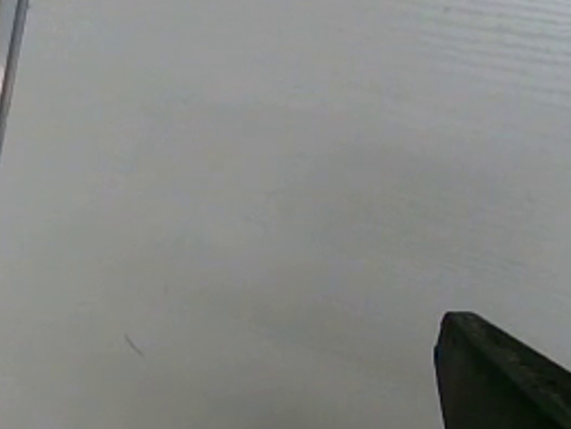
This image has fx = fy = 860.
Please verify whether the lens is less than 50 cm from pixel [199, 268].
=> Yes
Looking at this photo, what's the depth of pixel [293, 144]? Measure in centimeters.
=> Approximately 36.7 cm
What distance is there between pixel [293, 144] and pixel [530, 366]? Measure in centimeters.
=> Approximately 26.0 cm
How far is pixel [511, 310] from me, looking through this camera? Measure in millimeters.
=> Approximately 349 mm
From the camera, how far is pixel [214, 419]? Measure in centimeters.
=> Approximately 38.6 cm
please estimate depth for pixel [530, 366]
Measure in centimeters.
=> Approximately 11.4 cm
